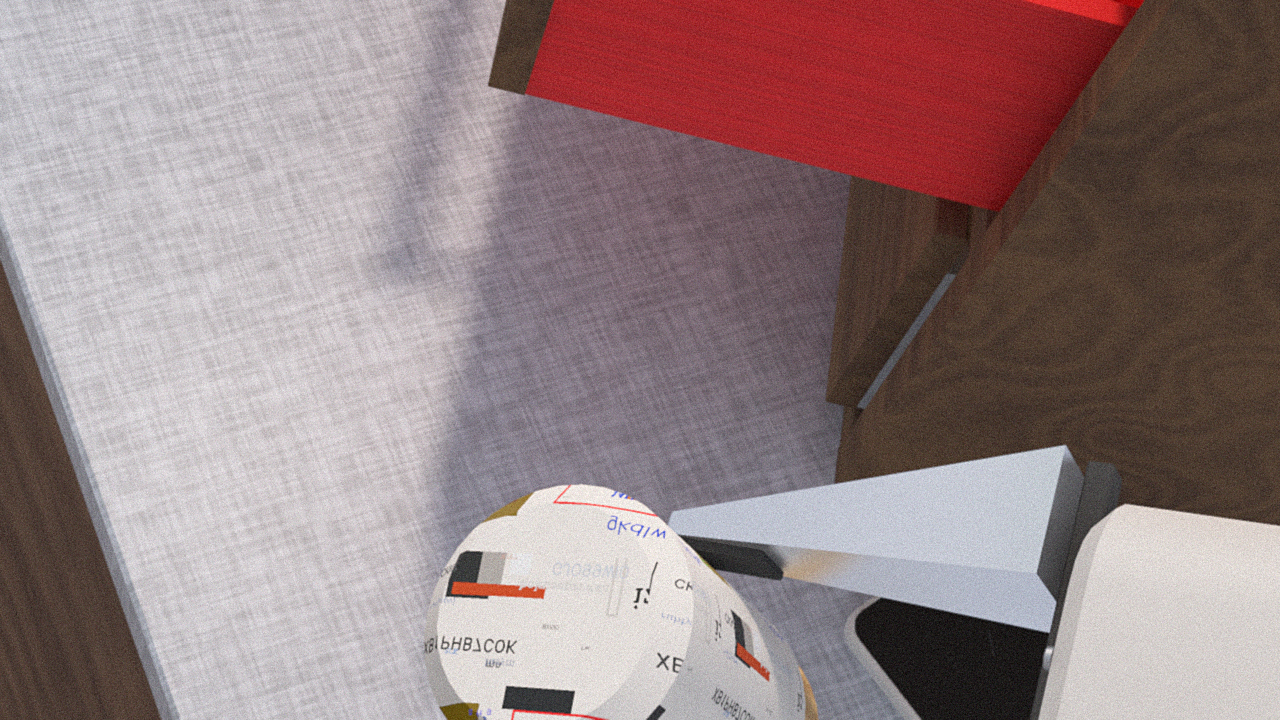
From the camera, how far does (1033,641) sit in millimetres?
857

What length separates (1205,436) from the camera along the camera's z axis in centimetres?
80.7

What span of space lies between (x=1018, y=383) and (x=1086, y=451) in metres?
0.052

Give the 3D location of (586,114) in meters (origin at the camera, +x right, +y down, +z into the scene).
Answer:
(-0.022, -0.099, 0.932)

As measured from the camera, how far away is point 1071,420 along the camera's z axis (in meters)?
0.811

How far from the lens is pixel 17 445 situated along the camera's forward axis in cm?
153.3

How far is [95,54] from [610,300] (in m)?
0.221

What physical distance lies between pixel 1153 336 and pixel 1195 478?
0.324 feet

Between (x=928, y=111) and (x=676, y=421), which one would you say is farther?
(x=676, y=421)

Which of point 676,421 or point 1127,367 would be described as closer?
point 1127,367

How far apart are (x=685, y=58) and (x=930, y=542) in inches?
10.39

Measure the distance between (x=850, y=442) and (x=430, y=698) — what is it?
0.186 m

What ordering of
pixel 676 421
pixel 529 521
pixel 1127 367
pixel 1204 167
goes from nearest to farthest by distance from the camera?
1. pixel 529 521
2. pixel 1204 167
3. pixel 1127 367
4. pixel 676 421

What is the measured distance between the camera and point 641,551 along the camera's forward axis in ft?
1.540

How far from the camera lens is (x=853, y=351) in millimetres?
845

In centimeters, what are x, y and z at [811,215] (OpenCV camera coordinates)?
(6.9, -5.8, 93.4)

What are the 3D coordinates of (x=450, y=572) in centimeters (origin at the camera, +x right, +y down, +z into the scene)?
(-4.0, 4.5, 48.5)

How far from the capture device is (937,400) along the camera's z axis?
2.663ft

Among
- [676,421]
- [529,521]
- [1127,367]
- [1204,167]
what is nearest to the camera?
[529,521]

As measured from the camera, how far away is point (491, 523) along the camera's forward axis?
48.7cm

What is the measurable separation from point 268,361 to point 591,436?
12.3cm

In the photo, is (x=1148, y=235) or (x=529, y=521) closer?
(x=529, y=521)

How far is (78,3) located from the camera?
0.904 m
